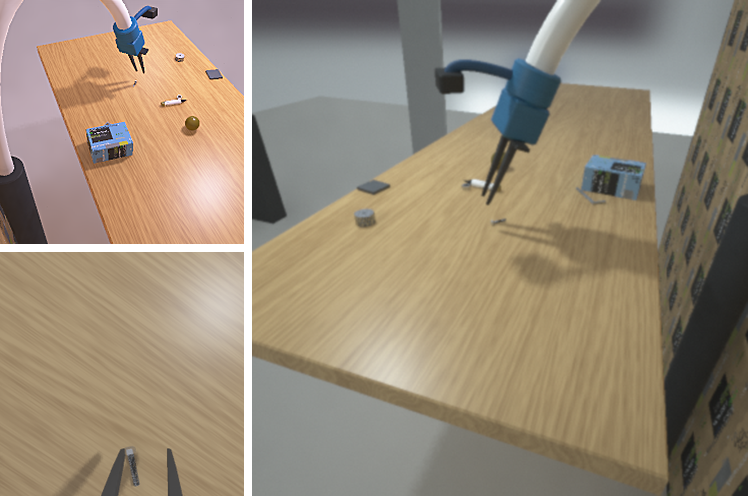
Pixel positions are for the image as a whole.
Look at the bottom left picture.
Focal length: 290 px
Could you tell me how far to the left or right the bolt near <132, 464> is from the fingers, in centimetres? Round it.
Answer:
1cm to the left.
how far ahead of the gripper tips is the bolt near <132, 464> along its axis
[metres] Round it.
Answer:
0.03m.
